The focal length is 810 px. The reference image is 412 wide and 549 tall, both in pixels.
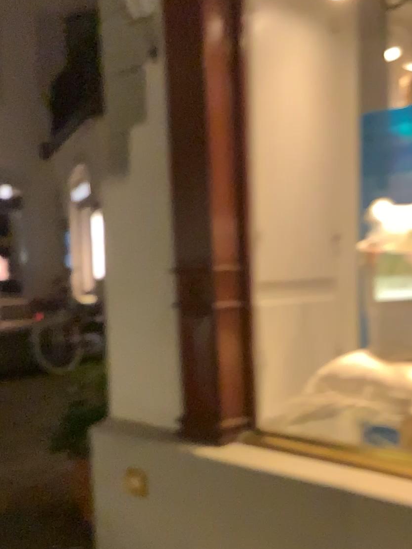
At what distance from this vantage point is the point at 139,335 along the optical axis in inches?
144

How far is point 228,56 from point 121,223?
2.87ft

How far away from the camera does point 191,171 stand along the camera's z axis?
3.37m

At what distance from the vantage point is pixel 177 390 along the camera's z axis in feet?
11.2

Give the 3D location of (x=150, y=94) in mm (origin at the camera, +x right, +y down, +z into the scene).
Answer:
(-235, -762, 3469)

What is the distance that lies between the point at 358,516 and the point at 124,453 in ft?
4.20

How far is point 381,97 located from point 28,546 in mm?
2998

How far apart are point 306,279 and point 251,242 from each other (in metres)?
0.38

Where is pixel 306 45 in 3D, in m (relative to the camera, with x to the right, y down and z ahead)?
(0.45, -1.04, 3.79)

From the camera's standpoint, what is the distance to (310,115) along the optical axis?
3847 mm

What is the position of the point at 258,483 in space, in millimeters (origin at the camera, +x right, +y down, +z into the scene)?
(195, 774, 2962)

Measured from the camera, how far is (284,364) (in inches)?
148

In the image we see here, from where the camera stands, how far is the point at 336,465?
292 cm

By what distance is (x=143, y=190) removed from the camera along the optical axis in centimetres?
356

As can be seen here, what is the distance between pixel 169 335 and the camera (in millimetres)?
3426

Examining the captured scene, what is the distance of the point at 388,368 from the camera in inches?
119
